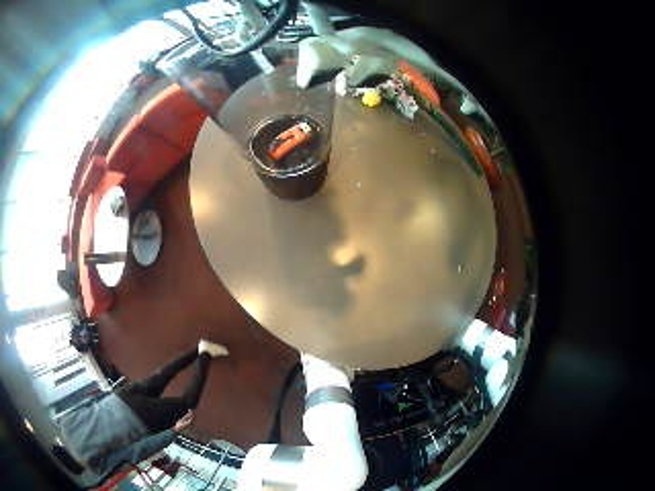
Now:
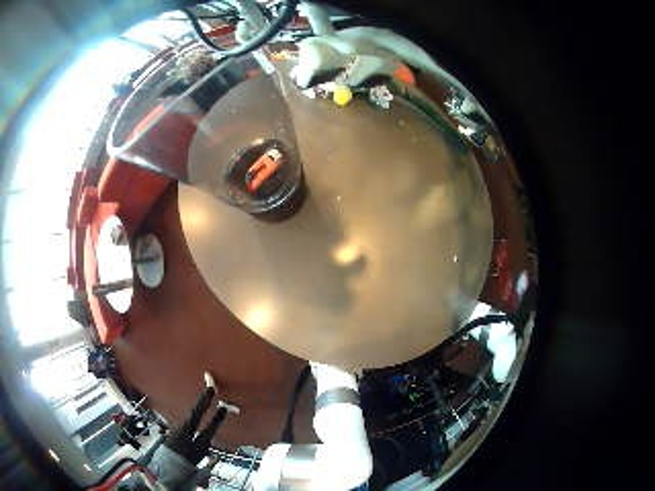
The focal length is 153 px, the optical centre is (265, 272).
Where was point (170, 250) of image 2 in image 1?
[168, 231]
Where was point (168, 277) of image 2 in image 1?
[163, 257]
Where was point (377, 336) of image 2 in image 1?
[376, 334]
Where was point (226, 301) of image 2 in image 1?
[225, 279]
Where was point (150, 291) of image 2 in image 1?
[142, 269]
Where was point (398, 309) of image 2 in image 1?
[399, 309]
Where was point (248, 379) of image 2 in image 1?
[230, 372]
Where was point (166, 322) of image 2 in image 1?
[154, 304]
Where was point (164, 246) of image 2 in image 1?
[163, 225]
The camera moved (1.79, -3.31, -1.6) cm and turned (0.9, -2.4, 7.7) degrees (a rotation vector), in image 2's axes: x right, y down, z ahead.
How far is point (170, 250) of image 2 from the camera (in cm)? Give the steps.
Same point in image 1: (168, 231)
Lens distortion: too large to triangulate
Estimated depth ≈ 140.5 cm
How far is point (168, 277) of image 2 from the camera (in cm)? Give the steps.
Same point in image 1: (163, 257)
Lens distortion: too large to triangulate
Estimated depth ≈ 145.3 cm
